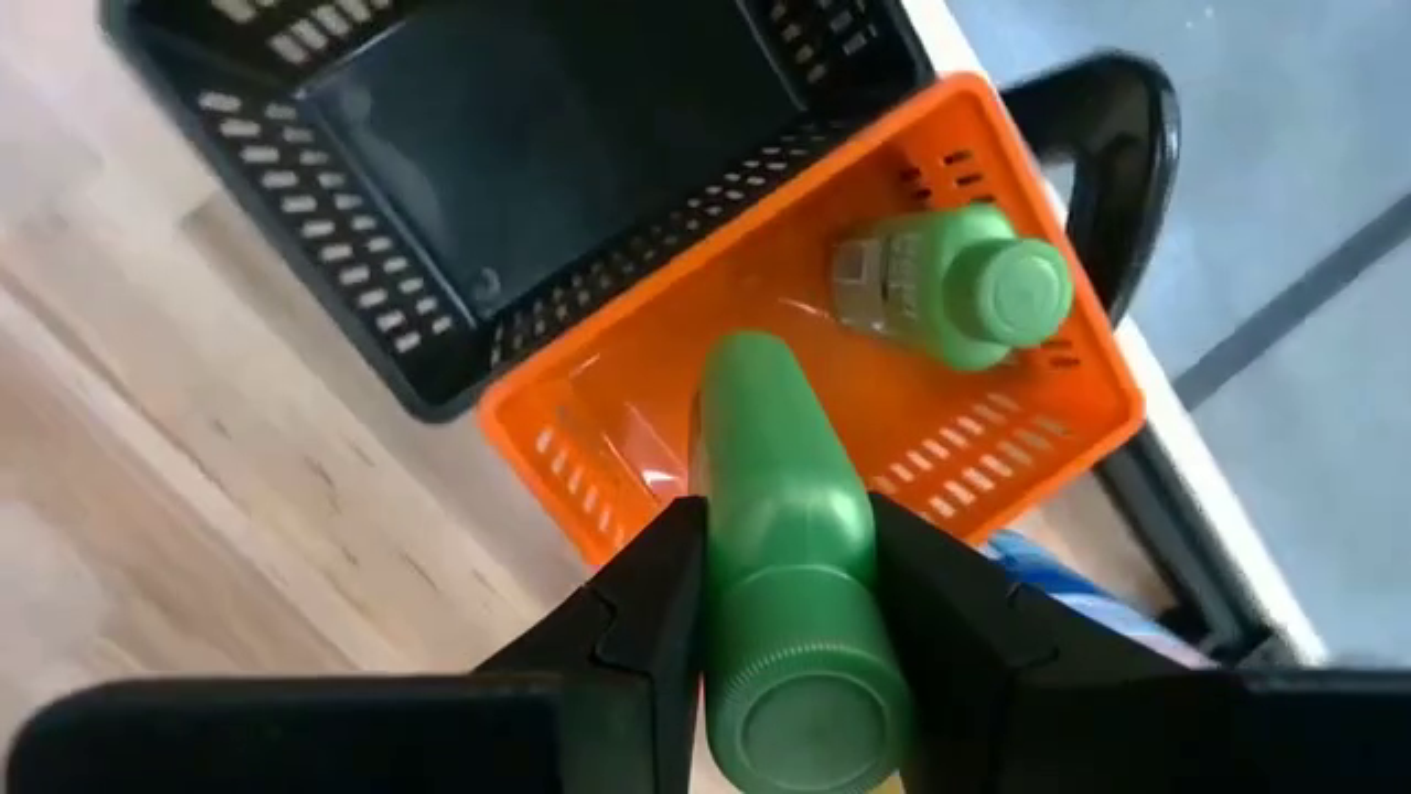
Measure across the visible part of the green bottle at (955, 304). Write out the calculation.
True size ~ 3.7 cm
Opposite edges: (941, 212), (965, 369)
Apparent size = sqrt((965 - 941)**2 + (369 - 212)**2) = 159 px
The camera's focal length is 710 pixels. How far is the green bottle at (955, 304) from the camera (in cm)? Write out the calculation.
Depth = focal length * true size / apparent size = 710 * 3.7 / 159 = 16.5 cm
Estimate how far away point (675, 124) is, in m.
0.218
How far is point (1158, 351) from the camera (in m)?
1.217
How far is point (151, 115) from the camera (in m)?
0.196
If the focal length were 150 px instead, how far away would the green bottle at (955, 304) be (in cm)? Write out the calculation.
Depth = focal length * true size / apparent size = 150 * 3.7 / 159 = 3.5 cm
